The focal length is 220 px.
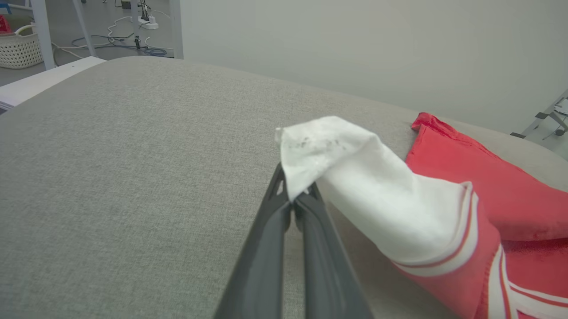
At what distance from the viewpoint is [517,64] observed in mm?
577

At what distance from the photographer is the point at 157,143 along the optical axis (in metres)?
0.223

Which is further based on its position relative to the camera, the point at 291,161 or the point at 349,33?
the point at 349,33

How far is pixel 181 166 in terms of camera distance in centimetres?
20.7

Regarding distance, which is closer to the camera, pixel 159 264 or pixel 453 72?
pixel 159 264

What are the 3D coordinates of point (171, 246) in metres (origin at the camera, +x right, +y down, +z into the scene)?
(-0.082, 0.069, 0.157)

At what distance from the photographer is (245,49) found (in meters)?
0.623

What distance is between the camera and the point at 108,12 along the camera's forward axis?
167.1cm

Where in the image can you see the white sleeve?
(355, 177)

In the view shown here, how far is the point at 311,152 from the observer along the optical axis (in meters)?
0.081

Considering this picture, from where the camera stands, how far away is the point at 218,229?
17.2 cm

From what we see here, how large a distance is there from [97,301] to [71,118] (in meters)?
0.206

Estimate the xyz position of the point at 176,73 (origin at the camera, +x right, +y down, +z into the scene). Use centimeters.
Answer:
(-17.5, -13.0, 35.3)

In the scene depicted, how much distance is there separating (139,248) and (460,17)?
30.66 inches

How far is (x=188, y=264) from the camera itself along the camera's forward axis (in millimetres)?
152

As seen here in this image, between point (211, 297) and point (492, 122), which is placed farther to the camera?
point (492, 122)

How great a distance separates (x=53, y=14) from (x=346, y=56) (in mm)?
2117

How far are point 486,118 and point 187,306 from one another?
94.9 centimetres
